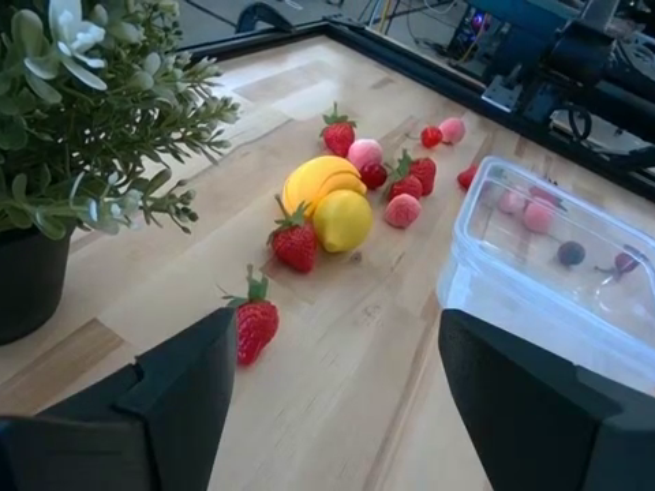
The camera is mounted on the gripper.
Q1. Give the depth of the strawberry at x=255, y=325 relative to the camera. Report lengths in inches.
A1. 9.7 inches

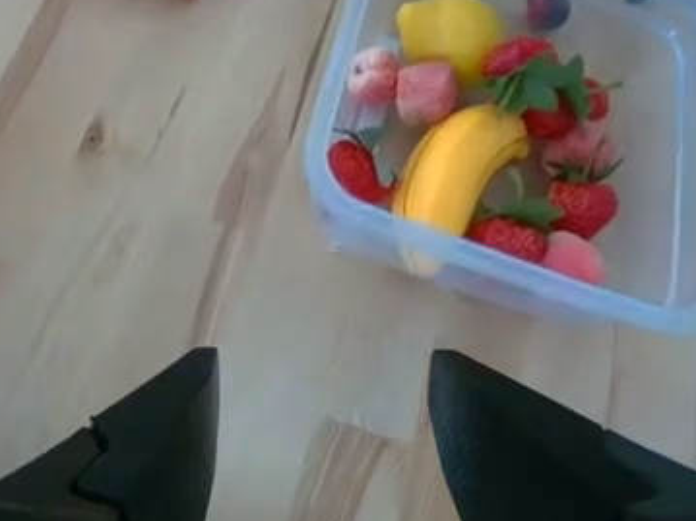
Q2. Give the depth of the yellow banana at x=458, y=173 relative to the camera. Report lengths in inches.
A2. 10.9 inches

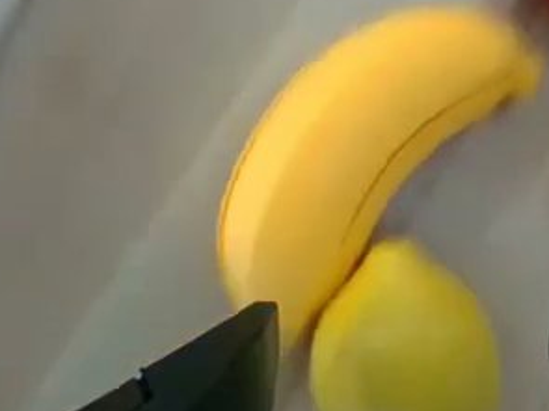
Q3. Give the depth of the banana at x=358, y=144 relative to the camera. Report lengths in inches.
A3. 5.1 inches

